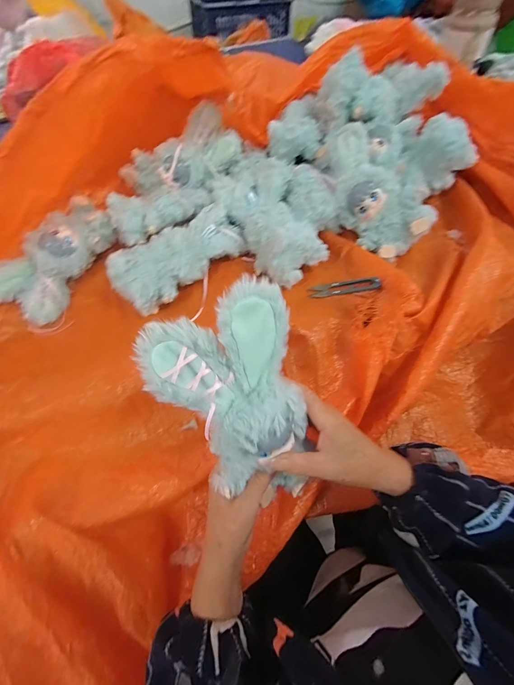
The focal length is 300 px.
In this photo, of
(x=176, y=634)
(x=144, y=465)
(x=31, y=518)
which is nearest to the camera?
(x=176, y=634)

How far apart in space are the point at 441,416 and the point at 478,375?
119mm

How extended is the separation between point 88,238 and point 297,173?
0.374m

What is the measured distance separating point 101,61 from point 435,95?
1.749 feet

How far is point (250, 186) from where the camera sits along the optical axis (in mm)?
504

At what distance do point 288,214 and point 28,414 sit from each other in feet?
1.521

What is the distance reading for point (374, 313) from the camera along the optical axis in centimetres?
41.0

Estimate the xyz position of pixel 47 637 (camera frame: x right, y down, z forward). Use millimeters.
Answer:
(-198, 280, 281)

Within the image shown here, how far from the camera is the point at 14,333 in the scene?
0.440m

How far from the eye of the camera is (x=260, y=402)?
248 millimetres

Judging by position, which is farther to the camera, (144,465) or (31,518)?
(144,465)

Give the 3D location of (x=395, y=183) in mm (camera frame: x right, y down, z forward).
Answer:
(210, -240, 448)

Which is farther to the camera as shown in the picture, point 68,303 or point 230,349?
point 68,303

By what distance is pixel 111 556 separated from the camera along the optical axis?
0.338 meters

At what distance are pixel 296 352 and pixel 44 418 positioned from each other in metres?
0.333

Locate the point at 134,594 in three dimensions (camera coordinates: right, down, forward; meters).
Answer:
(-0.138, 0.284, 0.335)

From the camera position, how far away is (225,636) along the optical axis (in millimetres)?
258

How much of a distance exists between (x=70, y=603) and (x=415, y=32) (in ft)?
3.210

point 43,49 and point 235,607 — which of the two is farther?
point 43,49

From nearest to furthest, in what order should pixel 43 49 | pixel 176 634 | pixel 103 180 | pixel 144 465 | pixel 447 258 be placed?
pixel 176 634, pixel 144 465, pixel 447 258, pixel 103 180, pixel 43 49

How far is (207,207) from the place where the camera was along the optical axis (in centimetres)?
50.5

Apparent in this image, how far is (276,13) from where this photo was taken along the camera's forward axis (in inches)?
60.16

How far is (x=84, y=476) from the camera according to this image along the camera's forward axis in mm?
359
